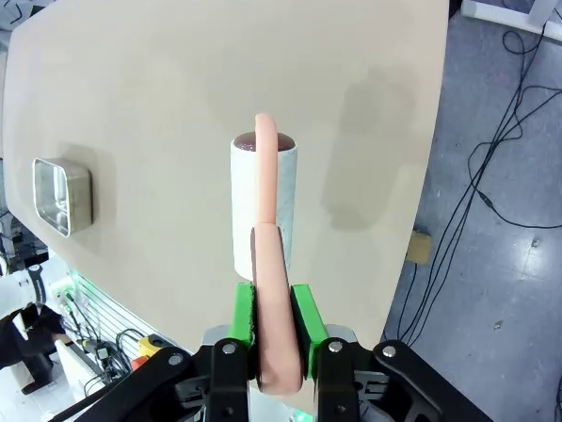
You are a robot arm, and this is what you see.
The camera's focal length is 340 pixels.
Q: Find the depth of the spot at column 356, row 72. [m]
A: 0.287 m
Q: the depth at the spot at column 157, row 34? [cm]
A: 39.7 cm
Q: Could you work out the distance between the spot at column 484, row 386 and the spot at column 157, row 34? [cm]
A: 149.8 cm
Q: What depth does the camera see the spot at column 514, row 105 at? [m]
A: 0.857 m
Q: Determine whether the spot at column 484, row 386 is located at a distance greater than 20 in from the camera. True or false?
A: true
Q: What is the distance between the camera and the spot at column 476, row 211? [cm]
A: 99.0 cm
